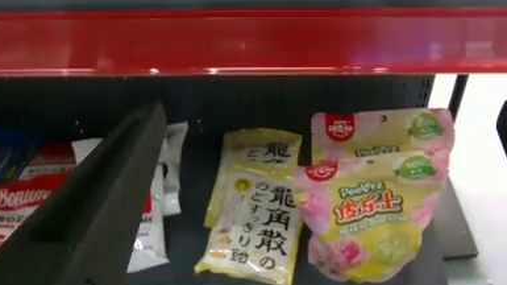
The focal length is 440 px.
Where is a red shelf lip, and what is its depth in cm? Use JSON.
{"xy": [416, 40], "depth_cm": 26.5}
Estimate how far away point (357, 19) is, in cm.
26.0
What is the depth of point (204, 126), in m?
0.78
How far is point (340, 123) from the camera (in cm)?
51.6
